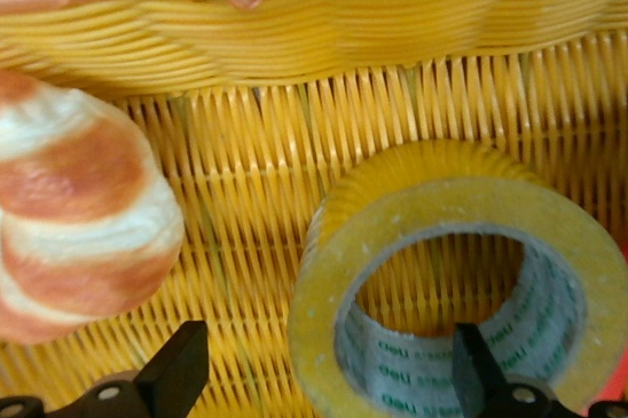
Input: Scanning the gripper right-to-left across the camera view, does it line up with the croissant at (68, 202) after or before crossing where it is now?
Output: after
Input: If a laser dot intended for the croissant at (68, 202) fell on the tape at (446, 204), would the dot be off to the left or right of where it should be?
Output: right
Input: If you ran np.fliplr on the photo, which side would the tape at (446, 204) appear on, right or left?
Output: left
